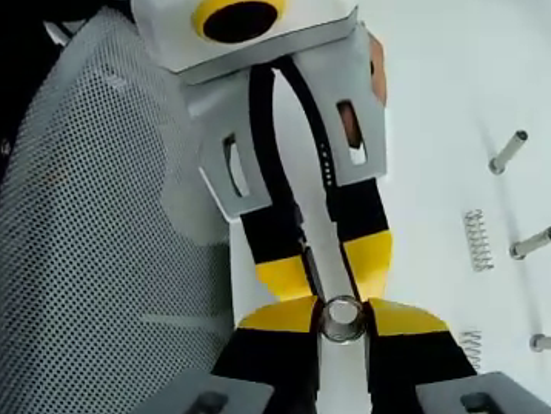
(1) Find the real distance, not the image one, between the spring at (340, 316) and the pins at (534, 242).
1: 9.0 cm
2: 19.3 cm
3: 6.2 cm
4: 13.2 cm
Solution: 2: 19.3 cm
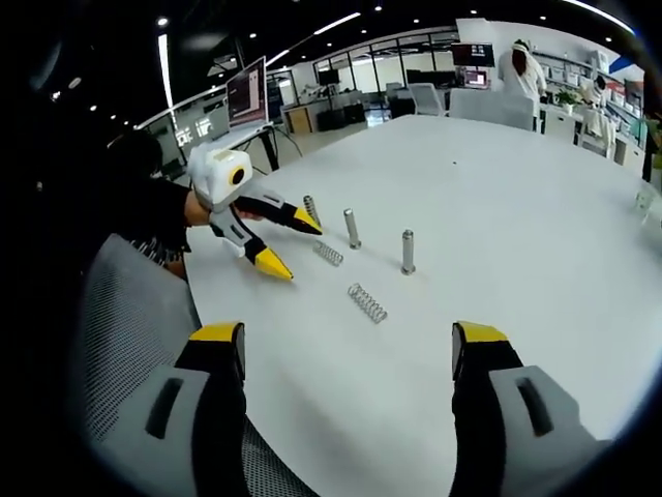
(2) Find the real distance, not the image one, between the sprung pin at (309, 207) and pixel (467, 99).
1: 114.4 cm
2: 53.4 cm
Solution: 1: 114.4 cm
